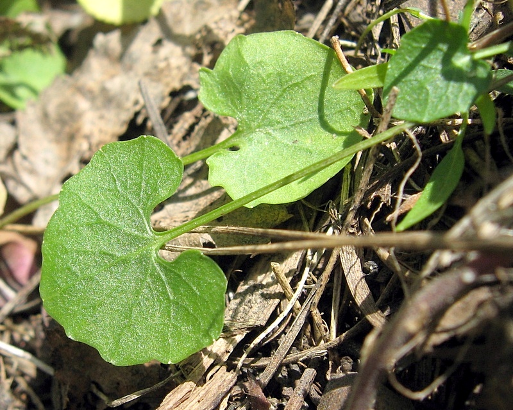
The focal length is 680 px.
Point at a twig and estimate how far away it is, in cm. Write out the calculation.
Location: (277, 319)
Opposite edges: (235, 372), (308, 264)
Span in the image = sqrt((308 - 235)^2 + (372 - 264)^2) = 130 px
Actual span: about 1.5 cm
Distance = focal length * actual span / span in the image = 680 * 1.5 / 130 = 7.8 cm
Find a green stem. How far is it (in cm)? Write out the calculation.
Location: (282, 181)
Opposite edges: (163, 237), (413, 124)
Span in the image = sqrt((413 - 163)^2 + (237 - 124)^2) = 274 px
Actual span: about 3.0 cm
Distance = focal length * actual span / span in the image = 680 * 3.0 / 274 = 7.4 cm
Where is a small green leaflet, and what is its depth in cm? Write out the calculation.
Location: (128, 261)
Opposite edges: (97, 153), (157, 359)
Span in the image = sqrt((157 - 97)^2 + (359 - 153)^2) = 215 px
Actual span: about 2.4 cm
Distance = focal length * actual span / span in the image = 680 * 2.4 / 215 = 7.6 cm
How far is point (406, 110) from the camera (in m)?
0.069
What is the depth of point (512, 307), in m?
0.060
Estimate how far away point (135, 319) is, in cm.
7.4
